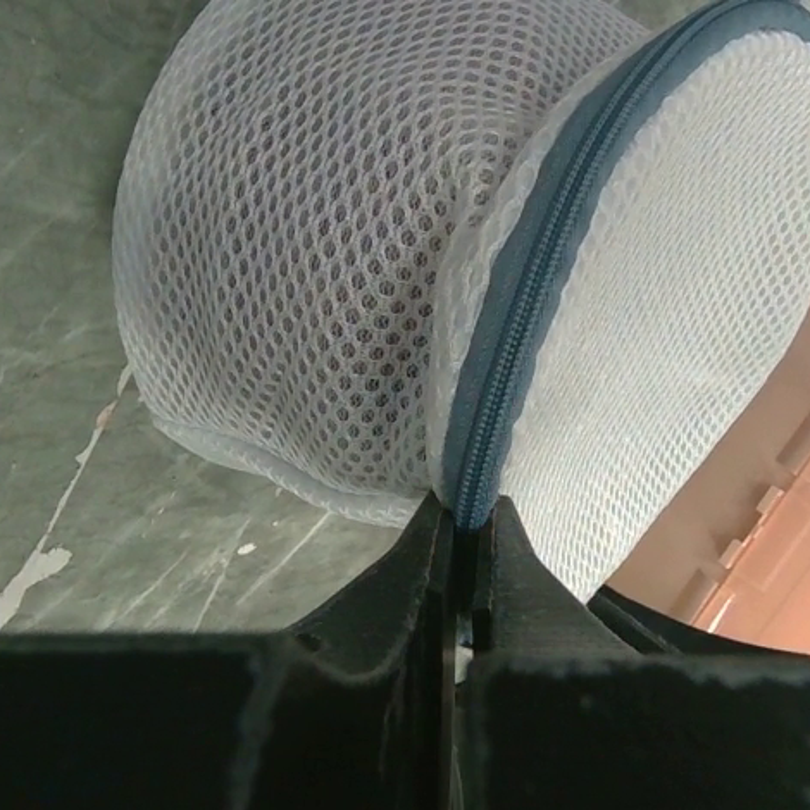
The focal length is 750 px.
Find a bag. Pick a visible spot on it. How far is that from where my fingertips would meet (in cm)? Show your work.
Where the fingertips would meet: pixel (475, 505), depth ≈ 14.9 cm
Bag: pixel (474, 216), depth ≈ 12.7 cm
Forward = object depth - fingertip depth = 12.7 - 14.9 = -2.2 cm
Right of the fingertips ≈ 0.1 cm
Down from the fingertips ≈ -5.2 cm
Total distance = √(forward² + right² + down²) = √((-2.2)² + 0.1² + (-5.2)²) = 5.6 cm
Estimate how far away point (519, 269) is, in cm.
11.7
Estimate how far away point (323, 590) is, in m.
0.364
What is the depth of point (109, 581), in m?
0.261
